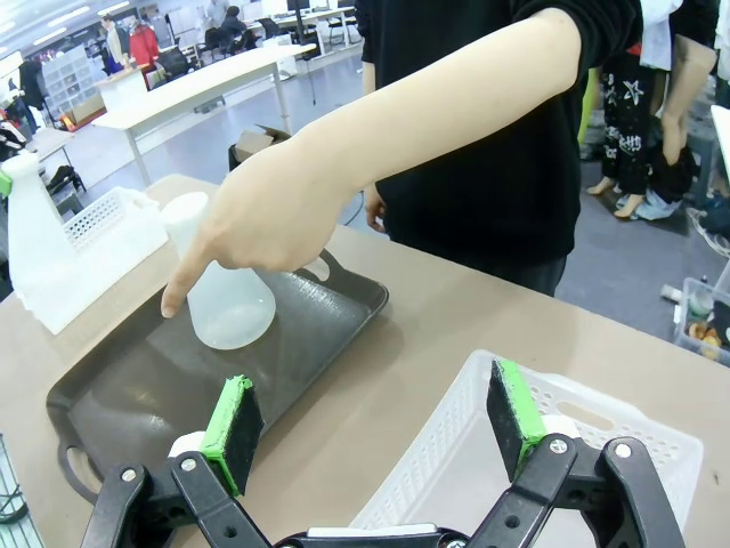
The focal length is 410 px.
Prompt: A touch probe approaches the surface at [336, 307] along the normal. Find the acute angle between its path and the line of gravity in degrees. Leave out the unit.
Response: 1

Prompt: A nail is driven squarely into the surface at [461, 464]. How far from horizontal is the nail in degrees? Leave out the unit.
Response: 89

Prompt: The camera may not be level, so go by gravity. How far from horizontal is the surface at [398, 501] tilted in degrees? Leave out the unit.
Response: 86

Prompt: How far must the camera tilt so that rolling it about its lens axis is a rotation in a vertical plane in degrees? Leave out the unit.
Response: 41

